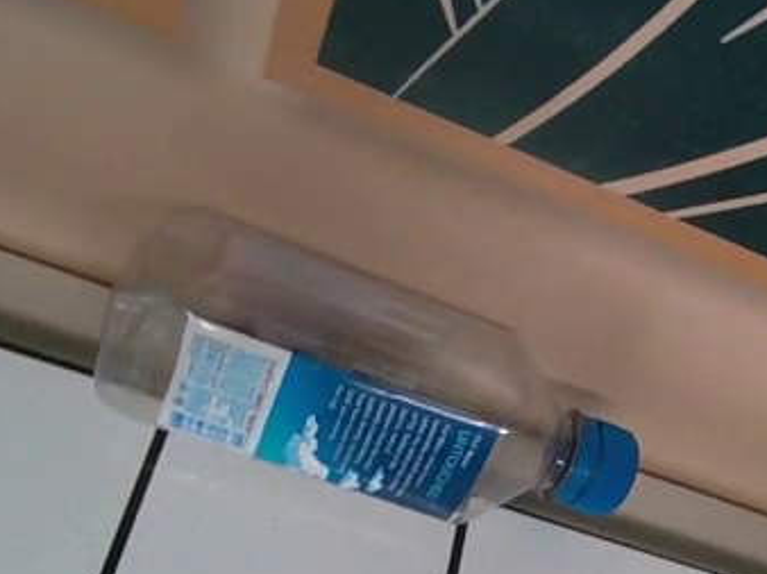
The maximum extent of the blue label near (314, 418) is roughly 89mm.
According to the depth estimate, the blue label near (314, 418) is 250mm from the camera.
